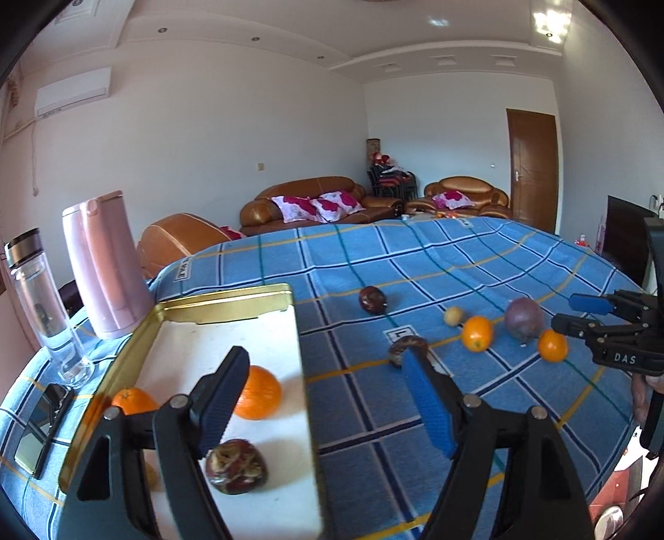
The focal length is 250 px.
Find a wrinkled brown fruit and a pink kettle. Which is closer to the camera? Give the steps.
Wrinkled brown fruit: pixel (372, 298), depth: about 31.8 cm
Pink kettle: pixel (116, 297), depth: about 26.2 cm
Comparison: 26.2 < 31.8
Closer: pink kettle
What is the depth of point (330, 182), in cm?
329.3
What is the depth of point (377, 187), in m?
3.921
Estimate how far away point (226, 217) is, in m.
2.547
